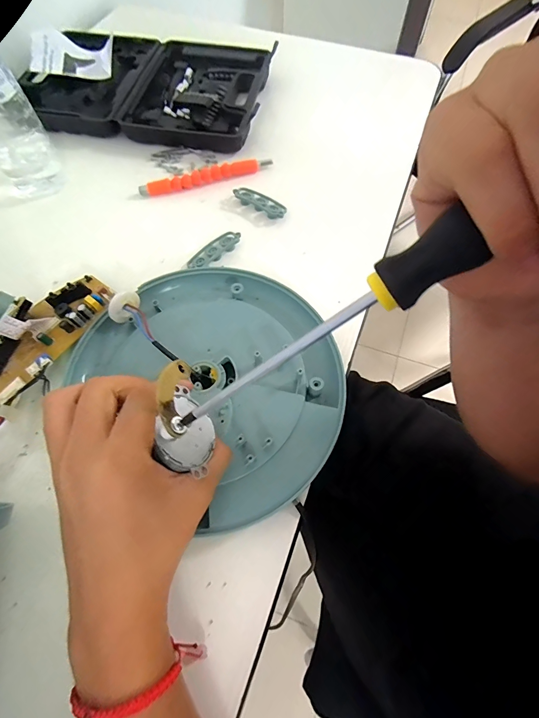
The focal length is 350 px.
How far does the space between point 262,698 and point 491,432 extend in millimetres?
901

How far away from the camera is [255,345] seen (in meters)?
0.324

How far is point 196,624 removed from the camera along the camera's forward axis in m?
0.254

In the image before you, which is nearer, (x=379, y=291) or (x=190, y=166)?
(x=379, y=291)

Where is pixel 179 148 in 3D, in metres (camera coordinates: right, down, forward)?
(-0.118, -0.276, 0.464)

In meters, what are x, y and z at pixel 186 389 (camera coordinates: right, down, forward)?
(-0.058, 0.021, 0.248)

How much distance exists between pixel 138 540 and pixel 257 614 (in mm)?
128

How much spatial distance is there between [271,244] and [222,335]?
139 mm

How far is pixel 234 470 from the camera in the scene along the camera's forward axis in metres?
0.271

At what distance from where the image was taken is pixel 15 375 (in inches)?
12.76

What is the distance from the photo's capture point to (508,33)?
87.7 centimetres

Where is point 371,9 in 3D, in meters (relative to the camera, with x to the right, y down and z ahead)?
(0.302, -1.041, 1.050)

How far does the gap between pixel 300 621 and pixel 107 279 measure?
904 millimetres

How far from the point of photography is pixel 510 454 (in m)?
0.302

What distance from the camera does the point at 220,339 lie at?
1.086 feet

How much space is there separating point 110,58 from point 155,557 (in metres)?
0.636

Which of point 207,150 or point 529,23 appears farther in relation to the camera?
point 529,23

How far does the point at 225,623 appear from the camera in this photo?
257 millimetres

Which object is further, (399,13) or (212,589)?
(399,13)

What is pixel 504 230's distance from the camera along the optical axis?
10.9 cm

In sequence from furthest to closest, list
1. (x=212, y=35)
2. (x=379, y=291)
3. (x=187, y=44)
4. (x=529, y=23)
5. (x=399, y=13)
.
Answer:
(x=399, y=13)
(x=529, y=23)
(x=212, y=35)
(x=187, y=44)
(x=379, y=291)

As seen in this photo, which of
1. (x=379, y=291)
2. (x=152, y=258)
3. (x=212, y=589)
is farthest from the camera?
(x=152, y=258)

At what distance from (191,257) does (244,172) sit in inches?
5.85
